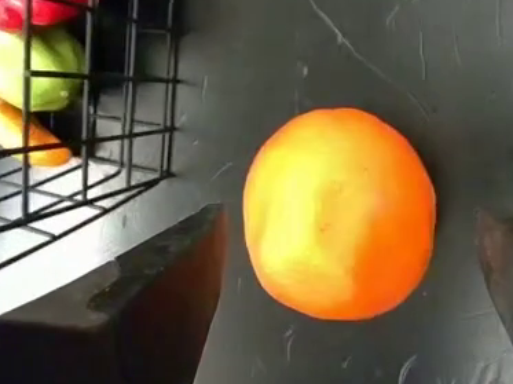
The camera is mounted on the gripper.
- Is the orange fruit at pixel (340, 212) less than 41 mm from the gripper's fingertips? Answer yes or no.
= yes
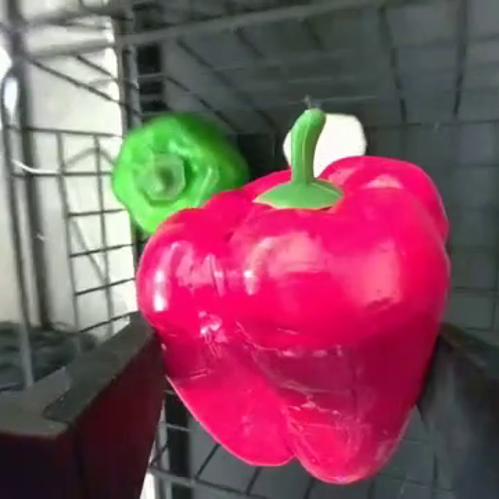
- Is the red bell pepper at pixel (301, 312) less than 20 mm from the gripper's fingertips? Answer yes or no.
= no
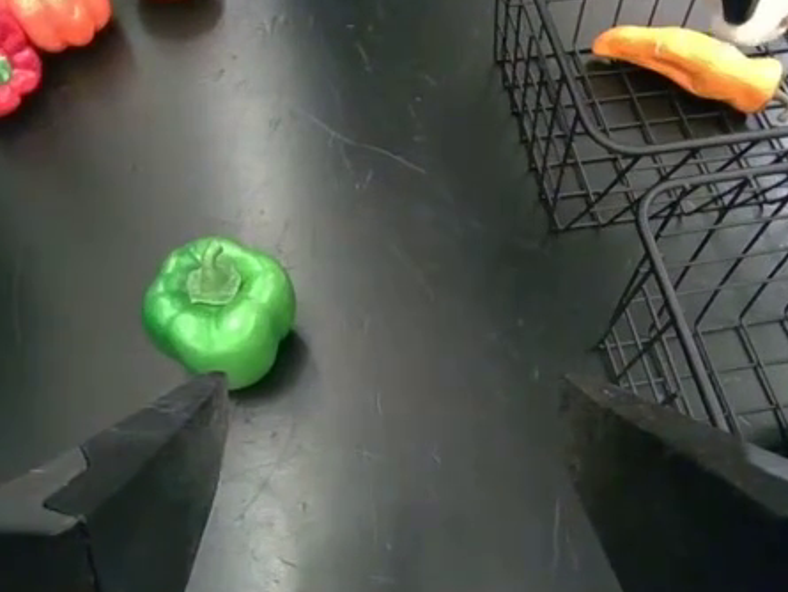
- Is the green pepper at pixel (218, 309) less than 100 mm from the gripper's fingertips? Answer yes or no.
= no
